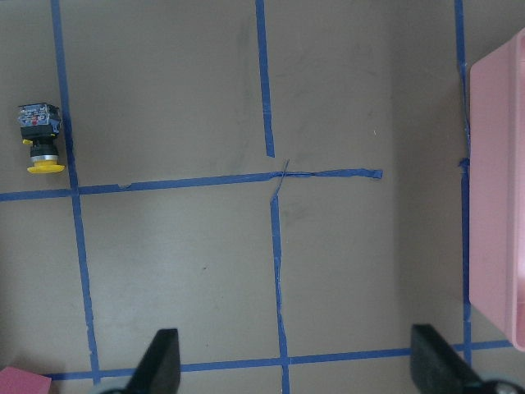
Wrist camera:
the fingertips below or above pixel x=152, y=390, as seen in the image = Above.
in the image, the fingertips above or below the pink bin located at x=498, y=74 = Below.
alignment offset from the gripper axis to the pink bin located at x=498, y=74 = Right by 0.23 m, then up by 0.16 m.
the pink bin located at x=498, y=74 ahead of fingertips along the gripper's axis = 0.25 m.
